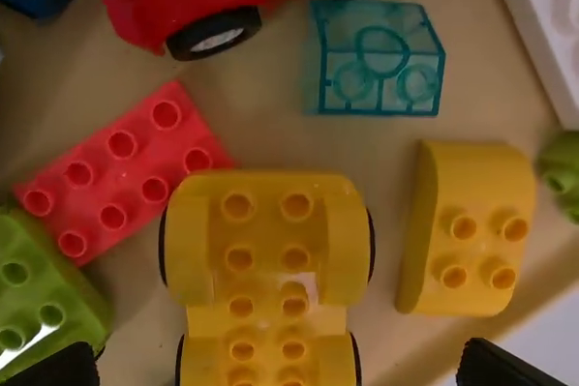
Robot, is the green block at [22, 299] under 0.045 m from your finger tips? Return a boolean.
False

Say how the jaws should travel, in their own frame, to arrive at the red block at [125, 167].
Left: 0.048 m / up: 0.037 m / forward: 0.044 m

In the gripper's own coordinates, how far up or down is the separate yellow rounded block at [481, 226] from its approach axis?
Up: 0.021 m

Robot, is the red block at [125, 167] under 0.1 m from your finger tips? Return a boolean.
True

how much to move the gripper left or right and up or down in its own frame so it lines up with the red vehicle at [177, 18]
Left: 0.024 m / up: 0.078 m

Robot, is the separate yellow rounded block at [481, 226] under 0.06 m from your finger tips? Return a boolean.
False

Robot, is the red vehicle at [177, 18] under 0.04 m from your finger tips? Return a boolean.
False

